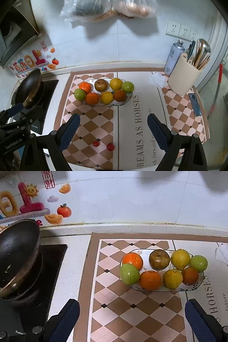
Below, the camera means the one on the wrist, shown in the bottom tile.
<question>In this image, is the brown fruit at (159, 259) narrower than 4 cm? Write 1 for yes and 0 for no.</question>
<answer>0</answer>
